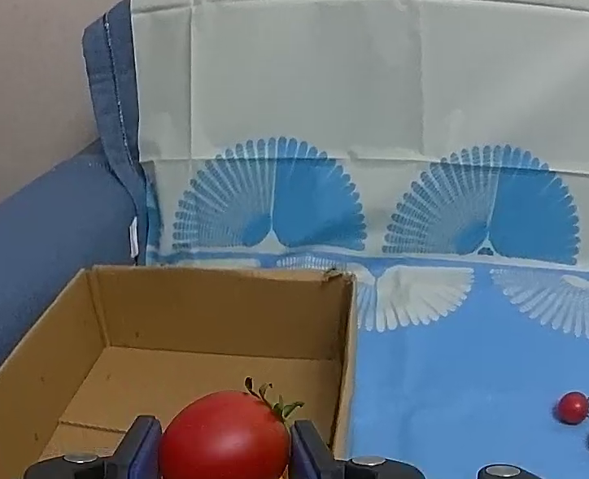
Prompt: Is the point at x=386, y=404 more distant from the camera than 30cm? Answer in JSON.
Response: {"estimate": true}

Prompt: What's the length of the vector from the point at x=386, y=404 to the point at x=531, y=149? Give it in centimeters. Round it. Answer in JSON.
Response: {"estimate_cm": 40}

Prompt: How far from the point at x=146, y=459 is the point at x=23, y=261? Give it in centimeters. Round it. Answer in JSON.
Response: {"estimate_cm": 59}

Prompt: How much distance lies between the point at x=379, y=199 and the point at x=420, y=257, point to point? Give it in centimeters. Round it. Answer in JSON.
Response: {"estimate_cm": 10}

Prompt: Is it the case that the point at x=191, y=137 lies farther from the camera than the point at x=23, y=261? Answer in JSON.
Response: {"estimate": true}

